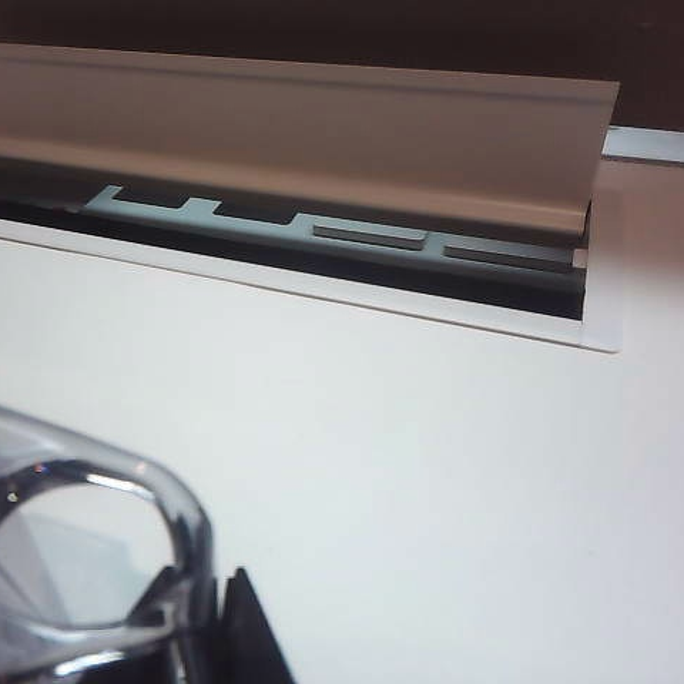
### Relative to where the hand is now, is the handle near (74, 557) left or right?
left

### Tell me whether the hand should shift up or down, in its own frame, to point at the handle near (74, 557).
down

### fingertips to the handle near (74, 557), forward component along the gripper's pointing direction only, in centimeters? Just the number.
6.7

